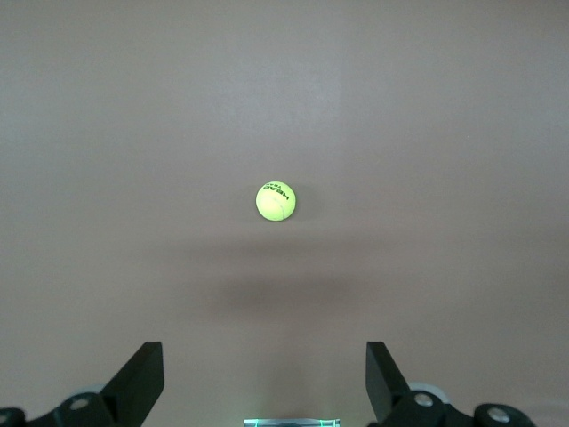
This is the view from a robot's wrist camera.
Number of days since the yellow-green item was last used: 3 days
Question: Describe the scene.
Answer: A yellow-green tennis ball with dark lettering sits near the middle of a plain greyish surface. Two black gripper fingers reach in from the bottom corners, and a small teal-lit strip shows at the bottom edge between them. Soft shadows fall across the surface.

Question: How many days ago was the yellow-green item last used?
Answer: It was last used 3 days ago.

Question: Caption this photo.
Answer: Tennis ball ahead of open gripper

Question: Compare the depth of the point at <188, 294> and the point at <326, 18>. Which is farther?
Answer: The point at <188, 294>.

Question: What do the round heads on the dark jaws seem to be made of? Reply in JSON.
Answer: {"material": "metal"}

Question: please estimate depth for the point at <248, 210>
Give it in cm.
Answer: 61.8 centimetres.

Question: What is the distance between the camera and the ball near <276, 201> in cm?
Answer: 56.0 centimetres.

